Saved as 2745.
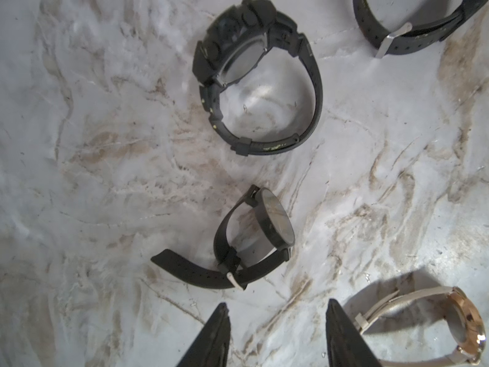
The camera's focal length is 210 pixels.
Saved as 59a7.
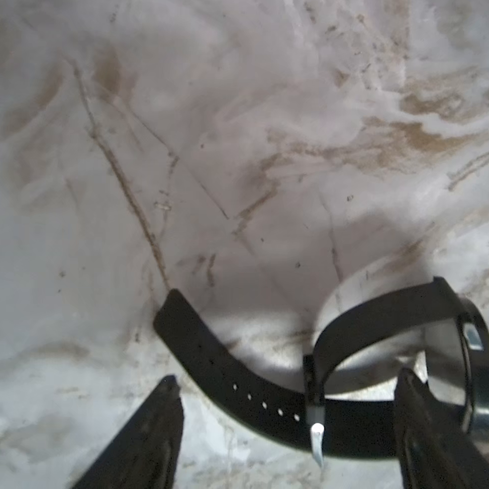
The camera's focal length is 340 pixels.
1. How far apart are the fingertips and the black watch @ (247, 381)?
1 inch
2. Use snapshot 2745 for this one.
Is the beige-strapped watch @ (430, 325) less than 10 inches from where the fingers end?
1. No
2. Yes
2
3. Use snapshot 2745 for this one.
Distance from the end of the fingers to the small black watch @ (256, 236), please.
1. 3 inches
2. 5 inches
1
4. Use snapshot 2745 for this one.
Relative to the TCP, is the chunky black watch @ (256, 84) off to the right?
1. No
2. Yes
1
